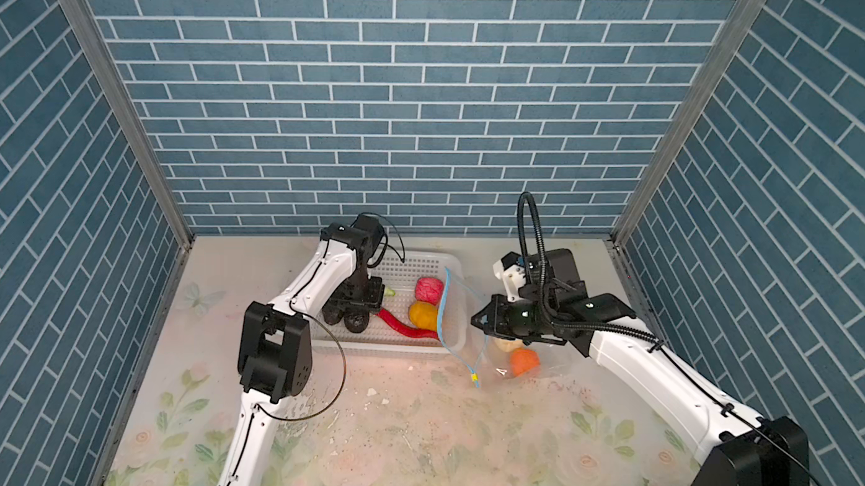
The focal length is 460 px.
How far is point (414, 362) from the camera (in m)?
0.99
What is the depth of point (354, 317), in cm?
99.9
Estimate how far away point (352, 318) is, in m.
1.00
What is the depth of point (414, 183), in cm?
113.8
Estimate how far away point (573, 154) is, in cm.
107.8
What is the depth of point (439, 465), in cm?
85.9
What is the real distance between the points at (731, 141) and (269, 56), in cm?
91.3
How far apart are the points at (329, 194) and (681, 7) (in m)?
0.81
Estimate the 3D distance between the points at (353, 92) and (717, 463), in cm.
85.9
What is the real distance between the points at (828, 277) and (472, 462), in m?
0.63
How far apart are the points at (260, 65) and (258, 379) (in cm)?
62.7
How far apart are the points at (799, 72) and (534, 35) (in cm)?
42.9
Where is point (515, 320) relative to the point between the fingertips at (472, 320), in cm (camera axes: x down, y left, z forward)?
-1.1, -4.7, -11.4
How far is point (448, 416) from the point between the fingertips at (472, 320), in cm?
21.8
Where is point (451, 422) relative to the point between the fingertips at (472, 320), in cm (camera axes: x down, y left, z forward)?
21.0, 2.8, 7.0
